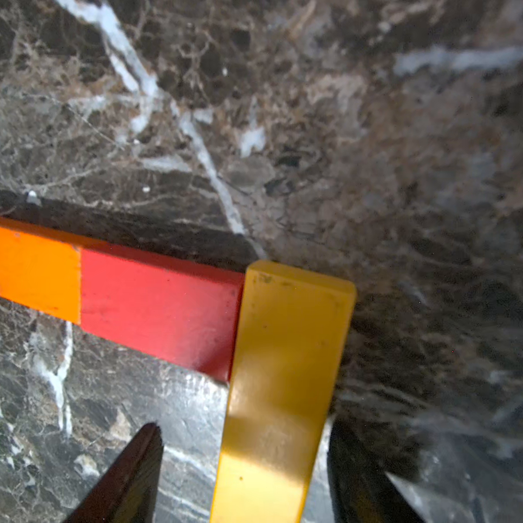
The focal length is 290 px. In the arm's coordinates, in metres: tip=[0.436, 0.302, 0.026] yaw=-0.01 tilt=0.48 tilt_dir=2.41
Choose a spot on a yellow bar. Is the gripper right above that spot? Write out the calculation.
Yellow bar: pixel (288, 343)
Spot straight below the gripper: (243, 436)
Gap right in the image ≈ 0.015 m
Gap up in the image ≈ 0.033 m
Image right, in the arm's axes = (cos(yaw), sin(yaw)) = (cos(-0.01), sin(-0.01)) = (1.000, -0.010)
Image up, in the arm's axes = (-sin(yaw), cos(yaw)) = (0.010, 1.000)
Move = gap right * image right + gap up * image up = 0.015 * (1.000, -0.010) + 0.033 * (0.010, 1.000) = (0.015, 0.033) m
New position = tip + move = (0.436, 0.302) + (0.015, 0.033) = (0.451, 0.335) m
Distance to move = sqrt(0.015^2 + 0.033^2) = 0.036 m
Lined up (within 0.02 m)? 0.036 >= 0.02, so no
